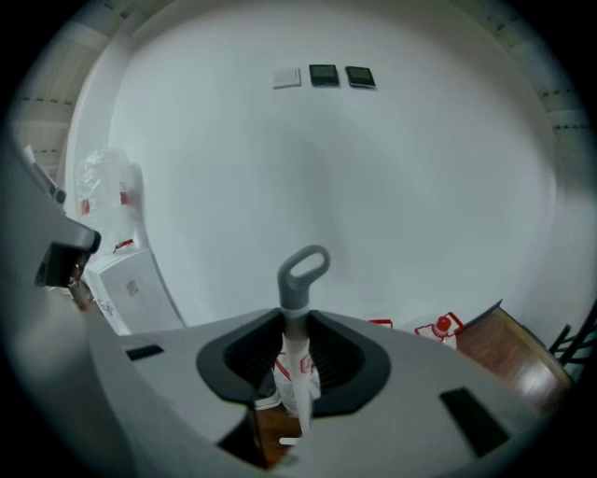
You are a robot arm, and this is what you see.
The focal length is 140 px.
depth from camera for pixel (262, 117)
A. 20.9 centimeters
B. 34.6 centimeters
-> B
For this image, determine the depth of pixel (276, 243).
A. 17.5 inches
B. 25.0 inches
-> A
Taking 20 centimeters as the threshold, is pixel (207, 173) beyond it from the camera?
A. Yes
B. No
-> A
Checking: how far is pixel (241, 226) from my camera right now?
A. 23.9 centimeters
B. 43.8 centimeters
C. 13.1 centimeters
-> B
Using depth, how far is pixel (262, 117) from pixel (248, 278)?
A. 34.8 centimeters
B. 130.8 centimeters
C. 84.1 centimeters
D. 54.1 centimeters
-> D
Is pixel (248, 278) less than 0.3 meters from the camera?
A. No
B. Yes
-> A
